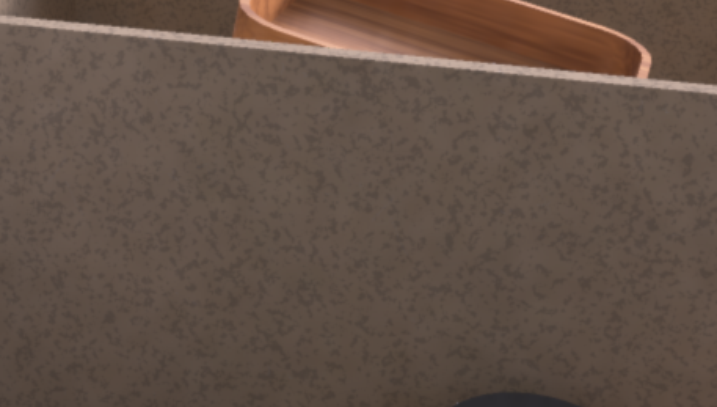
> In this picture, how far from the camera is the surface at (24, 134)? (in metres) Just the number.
0.459
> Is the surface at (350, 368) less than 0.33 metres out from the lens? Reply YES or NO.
NO
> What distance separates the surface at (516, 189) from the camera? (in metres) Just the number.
0.443
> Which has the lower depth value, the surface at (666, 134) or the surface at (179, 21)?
surface at (666, 134)
